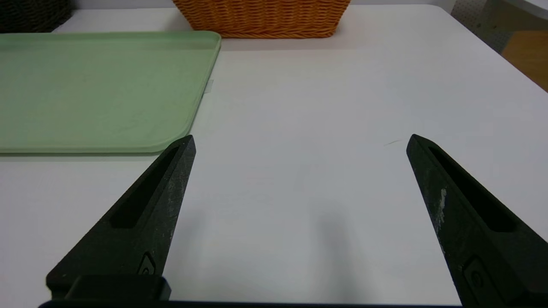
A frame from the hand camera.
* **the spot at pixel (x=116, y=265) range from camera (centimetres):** 6
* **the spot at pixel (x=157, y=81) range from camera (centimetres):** 35
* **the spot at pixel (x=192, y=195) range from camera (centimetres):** 23
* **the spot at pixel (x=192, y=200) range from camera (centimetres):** 22
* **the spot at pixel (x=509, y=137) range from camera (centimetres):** 27
